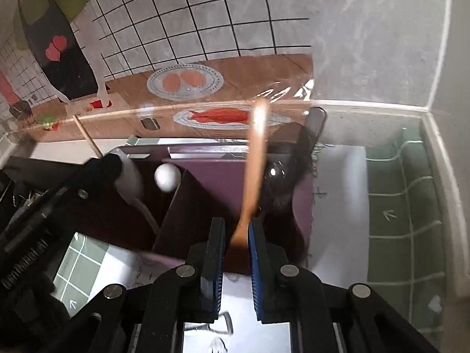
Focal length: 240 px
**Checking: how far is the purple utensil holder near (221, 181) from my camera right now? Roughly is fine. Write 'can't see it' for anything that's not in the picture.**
About 0.18 m.

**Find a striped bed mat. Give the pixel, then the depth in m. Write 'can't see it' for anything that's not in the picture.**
can't see it

